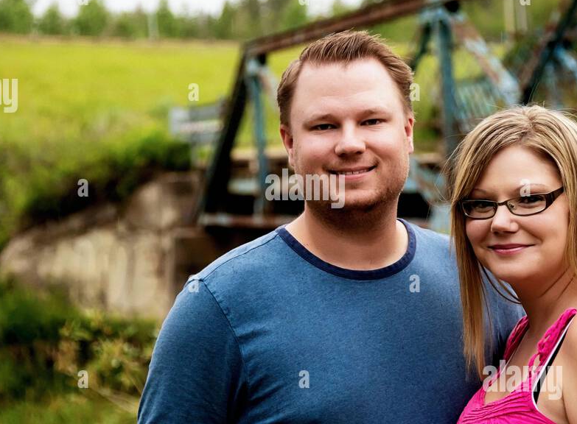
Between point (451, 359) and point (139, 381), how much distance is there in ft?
20.8

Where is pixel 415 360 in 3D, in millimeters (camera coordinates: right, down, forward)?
(378, 443, 2485)

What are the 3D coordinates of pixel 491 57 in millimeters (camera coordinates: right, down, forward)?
(1509, -1155, 6221)

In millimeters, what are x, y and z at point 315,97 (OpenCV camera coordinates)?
(82, -353, 2584)

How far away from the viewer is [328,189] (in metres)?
2.51

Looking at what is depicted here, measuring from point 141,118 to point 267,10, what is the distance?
2069 cm

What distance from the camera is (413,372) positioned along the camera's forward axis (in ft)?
8.11

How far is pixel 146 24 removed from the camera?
34.5 meters

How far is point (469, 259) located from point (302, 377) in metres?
0.65

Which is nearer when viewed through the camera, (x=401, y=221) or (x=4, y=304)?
(x=401, y=221)

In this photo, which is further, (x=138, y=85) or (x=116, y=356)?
(x=138, y=85)

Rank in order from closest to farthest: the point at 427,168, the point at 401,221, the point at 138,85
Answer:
the point at 401,221 < the point at 427,168 < the point at 138,85

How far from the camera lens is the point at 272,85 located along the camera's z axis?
29.8ft

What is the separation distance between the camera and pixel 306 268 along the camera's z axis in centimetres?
251

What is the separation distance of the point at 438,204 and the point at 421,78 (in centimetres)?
558

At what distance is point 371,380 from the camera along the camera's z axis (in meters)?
2.41

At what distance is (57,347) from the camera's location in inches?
436

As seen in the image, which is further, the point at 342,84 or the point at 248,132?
the point at 248,132

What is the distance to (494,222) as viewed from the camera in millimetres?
2371

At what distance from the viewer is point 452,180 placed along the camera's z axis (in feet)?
8.96

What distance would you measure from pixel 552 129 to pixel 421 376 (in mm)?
817

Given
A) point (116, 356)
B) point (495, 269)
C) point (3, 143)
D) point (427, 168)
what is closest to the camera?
point (495, 269)

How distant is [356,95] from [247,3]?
114 feet
